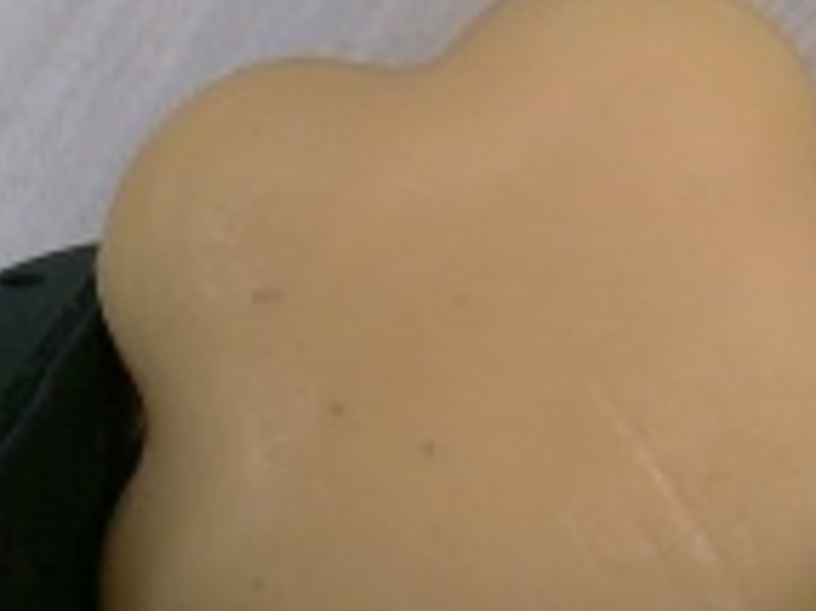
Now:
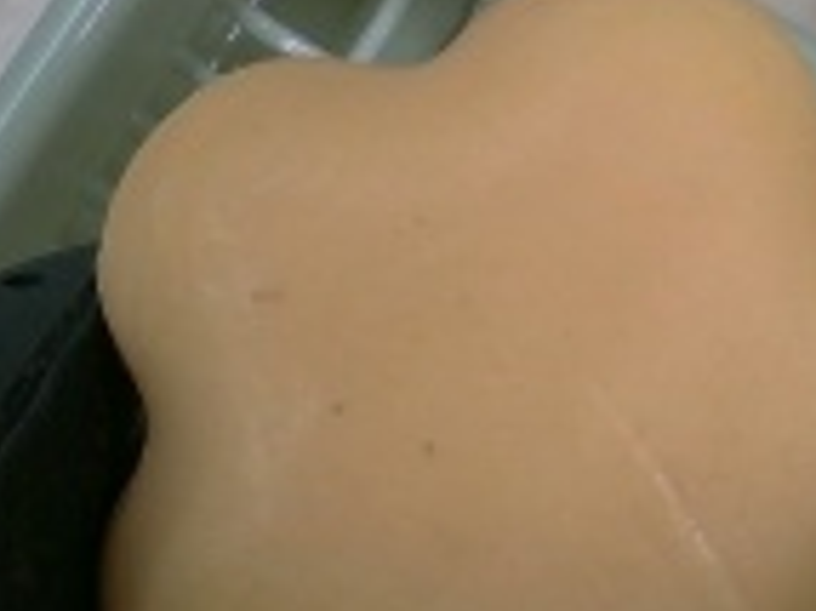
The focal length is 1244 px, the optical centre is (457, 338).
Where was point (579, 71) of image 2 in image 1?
moved
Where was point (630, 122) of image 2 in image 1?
moved
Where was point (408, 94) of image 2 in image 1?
moved
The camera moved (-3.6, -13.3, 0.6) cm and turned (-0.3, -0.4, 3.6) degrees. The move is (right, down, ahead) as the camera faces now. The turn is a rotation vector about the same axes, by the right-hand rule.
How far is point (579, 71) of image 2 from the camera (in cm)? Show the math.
In image 1: it moved, so can't triangulate
Depth: about 8.3 cm
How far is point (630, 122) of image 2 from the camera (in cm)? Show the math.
In image 1: it moved, so can't triangulate
Depth: about 8.1 cm
